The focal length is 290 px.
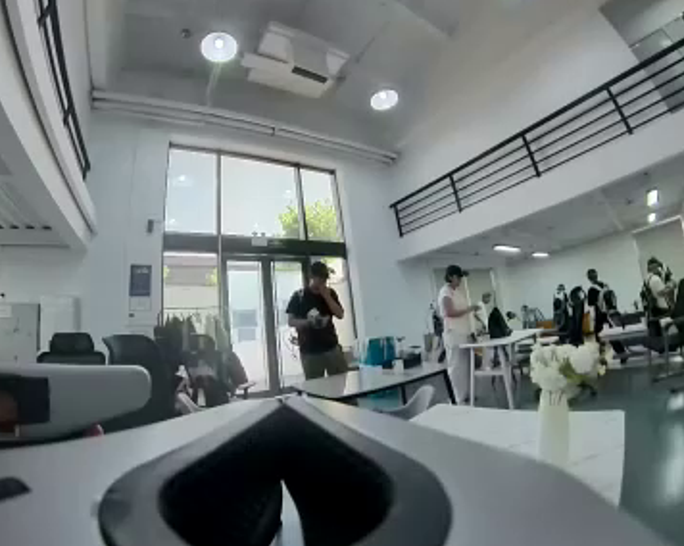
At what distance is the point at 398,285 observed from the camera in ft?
20.155

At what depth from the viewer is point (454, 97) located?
5.083m

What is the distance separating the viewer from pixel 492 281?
749.3 centimetres

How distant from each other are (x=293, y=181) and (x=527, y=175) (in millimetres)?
4240

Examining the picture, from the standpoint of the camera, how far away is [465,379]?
10.716ft

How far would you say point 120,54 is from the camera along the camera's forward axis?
10.587 ft

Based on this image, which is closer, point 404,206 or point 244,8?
point 244,8

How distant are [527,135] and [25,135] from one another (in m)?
6.006

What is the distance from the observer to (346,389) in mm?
1837

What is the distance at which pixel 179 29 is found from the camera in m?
3.304

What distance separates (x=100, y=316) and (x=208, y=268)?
179.6 centimetres

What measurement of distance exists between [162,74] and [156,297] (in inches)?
163.99

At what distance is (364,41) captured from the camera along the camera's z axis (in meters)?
4.472

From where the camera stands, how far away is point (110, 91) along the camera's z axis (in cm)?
327.0

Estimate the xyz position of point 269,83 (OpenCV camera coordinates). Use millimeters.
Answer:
(-1105, -3201, 4216)

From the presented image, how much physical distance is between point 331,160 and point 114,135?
4.232m

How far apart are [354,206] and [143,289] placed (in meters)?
4.298

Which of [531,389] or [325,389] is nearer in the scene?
[325,389]

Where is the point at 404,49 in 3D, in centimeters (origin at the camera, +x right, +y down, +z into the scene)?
(136.4, -423.3, 476.6)

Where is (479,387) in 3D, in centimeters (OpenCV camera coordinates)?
(197.9, 160.2, 393.4)

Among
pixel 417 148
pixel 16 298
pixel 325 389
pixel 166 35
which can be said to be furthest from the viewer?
pixel 417 148

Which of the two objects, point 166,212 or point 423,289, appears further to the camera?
point 423,289

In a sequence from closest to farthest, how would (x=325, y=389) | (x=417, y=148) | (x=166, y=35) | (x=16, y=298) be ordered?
1. (x=325, y=389)
2. (x=16, y=298)
3. (x=166, y=35)
4. (x=417, y=148)
